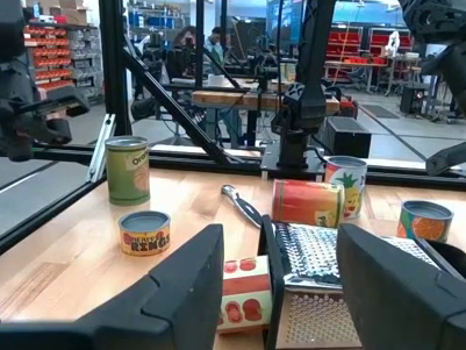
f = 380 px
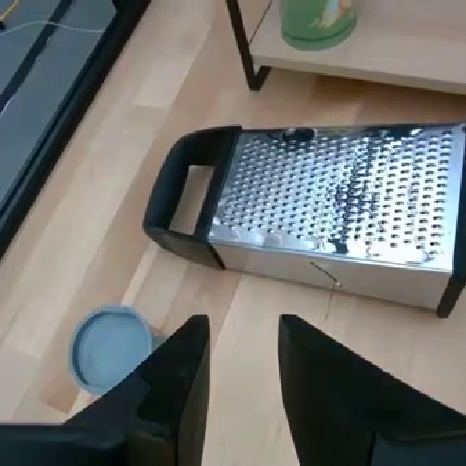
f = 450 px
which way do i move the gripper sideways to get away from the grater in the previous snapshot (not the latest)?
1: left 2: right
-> 1
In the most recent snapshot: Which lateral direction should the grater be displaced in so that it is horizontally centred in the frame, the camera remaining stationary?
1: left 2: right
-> 1
